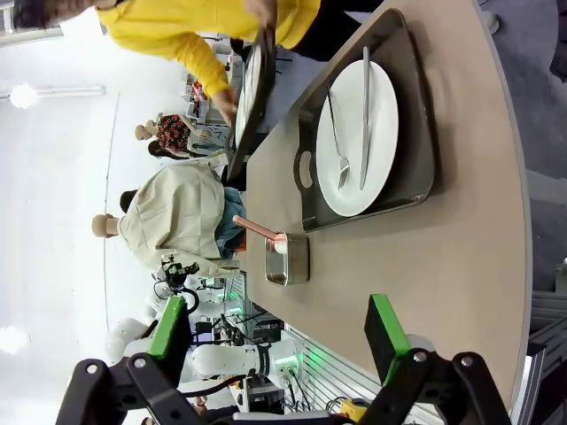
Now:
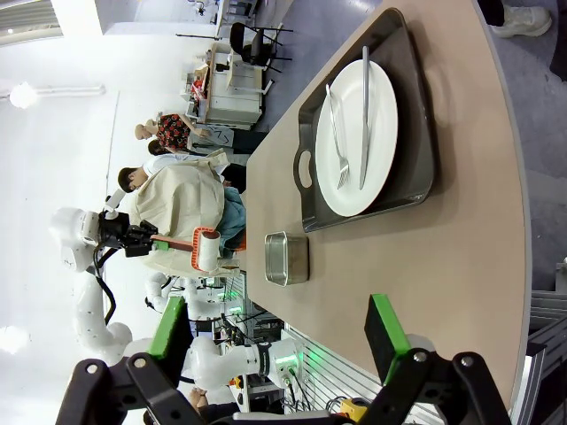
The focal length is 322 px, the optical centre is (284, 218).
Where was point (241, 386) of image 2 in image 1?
[241, 387]
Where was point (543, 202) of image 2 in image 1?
[543, 203]
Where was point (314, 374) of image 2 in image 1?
[314, 374]
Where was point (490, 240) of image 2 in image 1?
[490, 240]
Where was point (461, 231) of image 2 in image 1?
[461, 231]
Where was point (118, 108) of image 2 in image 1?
[118, 108]
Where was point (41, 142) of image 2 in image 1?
[41, 142]
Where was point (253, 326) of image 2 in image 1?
[253, 327]
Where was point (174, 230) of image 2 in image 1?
[174, 231]
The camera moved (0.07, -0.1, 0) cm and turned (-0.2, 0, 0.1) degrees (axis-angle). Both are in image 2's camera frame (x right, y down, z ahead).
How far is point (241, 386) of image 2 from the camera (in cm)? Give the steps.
In image 1: (241, 387)
Lens distortion: too large to triangulate
Depth ≈ 211.4 cm
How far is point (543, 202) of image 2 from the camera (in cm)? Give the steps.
In image 1: (543, 203)
Lens distortion: too large to triangulate
Depth ≈ 88.4 cm
